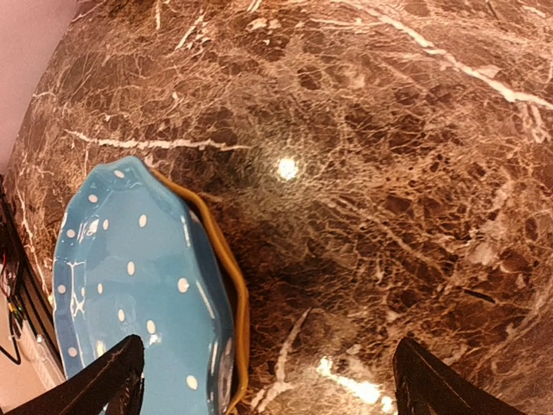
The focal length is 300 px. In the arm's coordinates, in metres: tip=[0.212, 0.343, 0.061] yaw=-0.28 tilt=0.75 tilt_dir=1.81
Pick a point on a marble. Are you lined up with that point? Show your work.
Marble: pixel (361, 142)
Going straight down, the gripper lands at: (313, 328)
Error right in the image ≈ 0.030 m
Error up in the image ≈ 0.093 m
Image right, in the arm's axes = (cos(yaw), sin(yaw)) = (cos(-0.28), sin(-0.28)) = (0.961, -0.276)
Image up, in the arm's axes = (-sin(yaw), cos(yaw)) = (0.276, 0.961)
Move = error right · image right + error up · image up = 0.030 · (0.961, -0.276) + 0.093 · (0.276, 0.961) = (0.054, 0.081) m
Goal = tip + move = (0.212, 0.343) + (0.054, 0.081) = (0.266, 0.424) m
Distance to move = √(0.054² + 0.081²) = 0.097 m
Lined up (within 0.02 m)? 0.097 ≥ 0.02, so no
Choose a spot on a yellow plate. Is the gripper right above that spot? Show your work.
Yellow plate: pixel (240, 307)
Going straight down, the gripper lands at: (313, 328)
Error right in the image ≈ -0.027 m
Error up in the image ≈ 0.013 m
Image right, in the arm's axes = (cos(yaw), sin(yaw)) = (cos(-0.28), sin(-0.28)) = (0.961, -0.276)
Image up, in the arm's axes = (-sin(yaw), cos(yaw)) = (0.276, 0.961)
Move = error right · image right + error up · image up = -0.027 · (0.961, -0.276) + 0.013 · (0.276, 0.961) = (-0.022, 0.020) m
Goal = tip + move = (0.212, 0.343) + (-0.022, 0.020) = (0.190, 0.363) m
Distance to move = √((-0.022)² + 0.020²) = 0.030 m
Lined up (within 0.02 m)? 0.030 ≥ 0.02, so no
